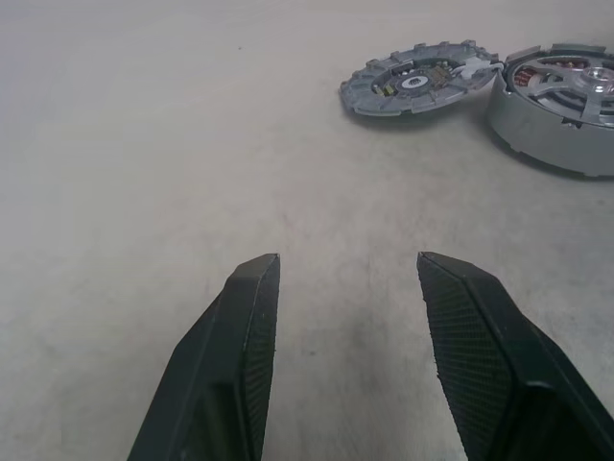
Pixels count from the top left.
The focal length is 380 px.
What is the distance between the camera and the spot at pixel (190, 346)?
66 mm
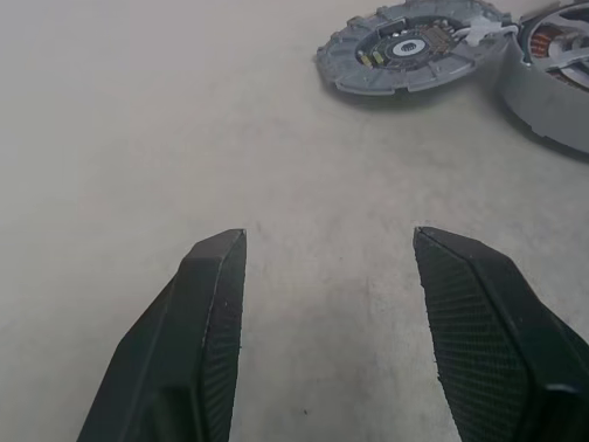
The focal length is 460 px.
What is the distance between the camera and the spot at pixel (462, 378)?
80 mm
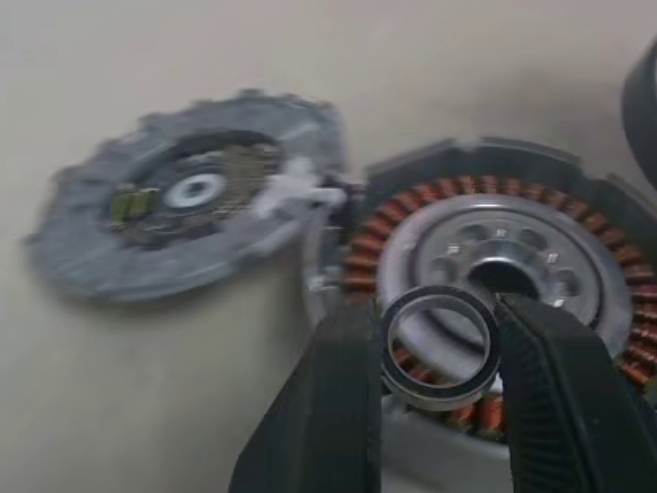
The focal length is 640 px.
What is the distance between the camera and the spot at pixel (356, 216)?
155 mm
